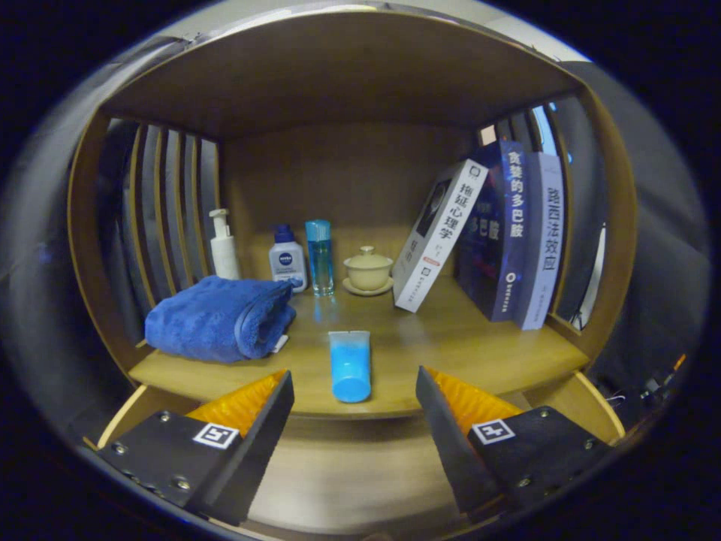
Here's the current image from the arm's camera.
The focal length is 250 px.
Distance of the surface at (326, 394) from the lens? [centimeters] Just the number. 18.9
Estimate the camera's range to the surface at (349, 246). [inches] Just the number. 19.1
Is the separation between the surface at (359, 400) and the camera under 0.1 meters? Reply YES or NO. NO.
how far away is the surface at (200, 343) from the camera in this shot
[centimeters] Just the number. 20.1
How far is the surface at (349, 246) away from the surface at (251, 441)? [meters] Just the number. 0.440
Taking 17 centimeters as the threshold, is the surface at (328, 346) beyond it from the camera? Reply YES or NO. YES.
